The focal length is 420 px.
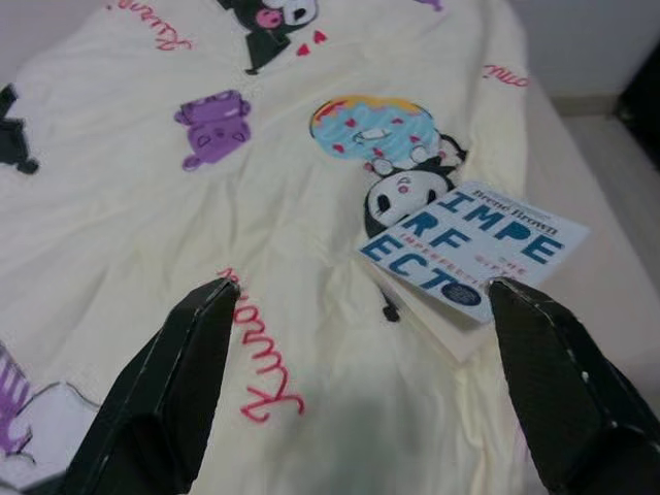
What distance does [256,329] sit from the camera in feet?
1.134

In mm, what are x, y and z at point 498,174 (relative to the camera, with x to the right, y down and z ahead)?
(192, -88, 499)

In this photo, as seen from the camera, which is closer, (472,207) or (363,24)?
(472,207)

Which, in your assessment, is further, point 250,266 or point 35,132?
point 35,132

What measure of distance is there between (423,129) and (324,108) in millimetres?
120

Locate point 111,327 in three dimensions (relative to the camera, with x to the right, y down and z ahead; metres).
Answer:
(-0.178, 0.062, 0.333)

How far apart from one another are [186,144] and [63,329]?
0.229 m

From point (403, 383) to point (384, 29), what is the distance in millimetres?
492

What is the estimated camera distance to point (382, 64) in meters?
0.560

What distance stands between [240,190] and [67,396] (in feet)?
0.748

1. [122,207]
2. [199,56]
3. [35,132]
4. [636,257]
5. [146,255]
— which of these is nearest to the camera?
[146,255]

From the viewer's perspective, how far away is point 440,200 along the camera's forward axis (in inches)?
18.60

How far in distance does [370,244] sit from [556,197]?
272 mm

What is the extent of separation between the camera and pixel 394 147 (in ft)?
1.578

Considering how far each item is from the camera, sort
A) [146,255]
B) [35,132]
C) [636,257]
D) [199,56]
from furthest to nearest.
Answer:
[199,56] > [636,257] > [35,132] > [146,255]

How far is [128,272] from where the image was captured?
36.2cm

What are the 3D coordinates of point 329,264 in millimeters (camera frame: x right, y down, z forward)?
(-6, 14, 398)

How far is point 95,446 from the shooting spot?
0.204ft

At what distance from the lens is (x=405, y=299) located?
0.385 meters

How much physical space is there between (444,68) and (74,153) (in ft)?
1.490

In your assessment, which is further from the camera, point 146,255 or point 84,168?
point 84,168

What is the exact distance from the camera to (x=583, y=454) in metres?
0.070

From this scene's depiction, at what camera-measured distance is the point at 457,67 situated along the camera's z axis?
554 millimetres
